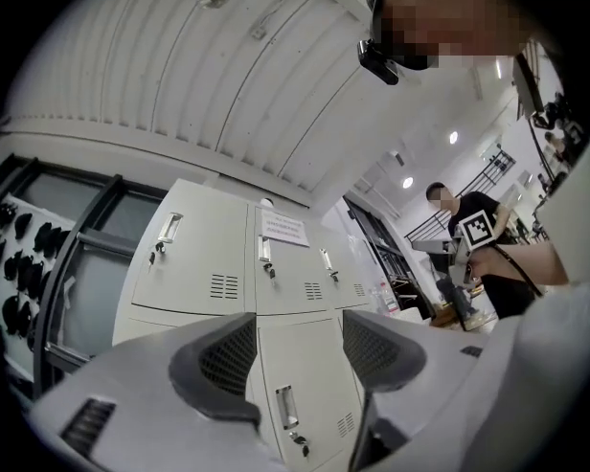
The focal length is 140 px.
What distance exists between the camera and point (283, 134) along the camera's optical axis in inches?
49.87

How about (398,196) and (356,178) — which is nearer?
(356,178)

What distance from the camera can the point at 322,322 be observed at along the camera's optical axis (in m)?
0.42

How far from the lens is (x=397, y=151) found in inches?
141.73

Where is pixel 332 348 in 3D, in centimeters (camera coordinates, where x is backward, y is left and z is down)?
(-37.5, -11.7, 35.1)

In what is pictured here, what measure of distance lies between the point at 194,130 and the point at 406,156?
569.6cm

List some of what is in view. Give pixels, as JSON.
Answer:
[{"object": "key", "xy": [300, 440]}]

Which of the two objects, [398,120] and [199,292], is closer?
[199,292]

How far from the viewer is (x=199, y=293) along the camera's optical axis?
29.1 cm

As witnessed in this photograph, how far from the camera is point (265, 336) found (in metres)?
0.31

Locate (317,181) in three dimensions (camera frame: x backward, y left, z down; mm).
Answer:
(-1763, -284, -697)

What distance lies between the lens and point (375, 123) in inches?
43.73

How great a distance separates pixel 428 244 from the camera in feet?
0.86

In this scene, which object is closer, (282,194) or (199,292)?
(199,292)

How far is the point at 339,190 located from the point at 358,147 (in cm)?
51.0

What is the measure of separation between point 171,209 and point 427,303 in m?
2.69

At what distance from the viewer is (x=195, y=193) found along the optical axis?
0.45 m

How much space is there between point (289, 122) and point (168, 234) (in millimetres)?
1408
